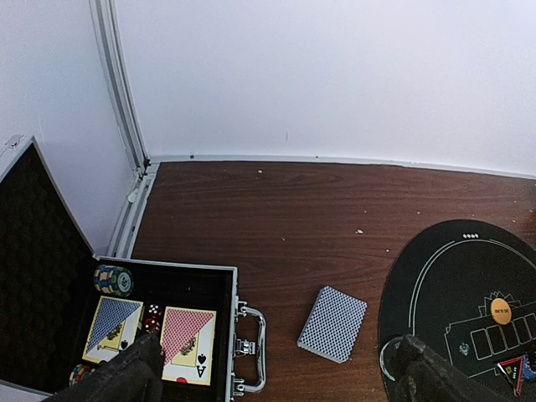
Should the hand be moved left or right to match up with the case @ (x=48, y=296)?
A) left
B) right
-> A) left
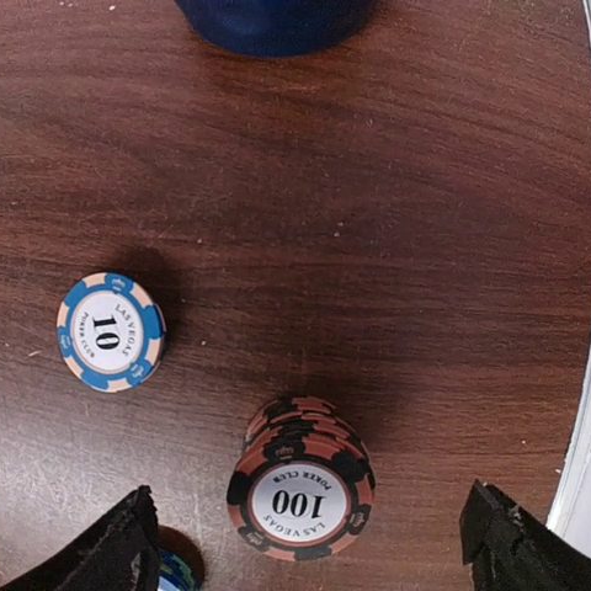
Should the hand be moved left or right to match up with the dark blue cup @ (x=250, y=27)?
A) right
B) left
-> B) left
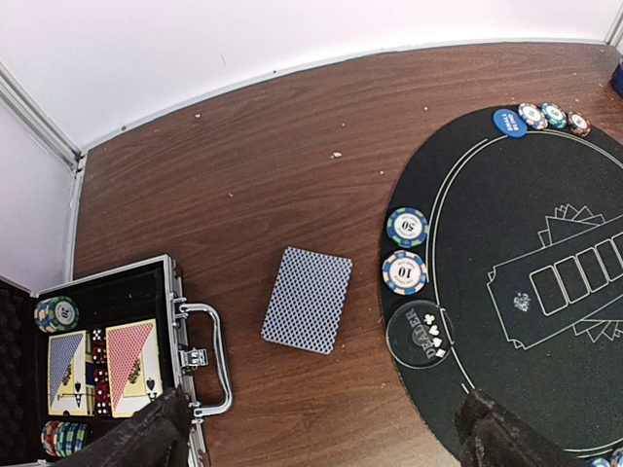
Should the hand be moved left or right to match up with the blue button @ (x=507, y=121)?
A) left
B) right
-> B) right
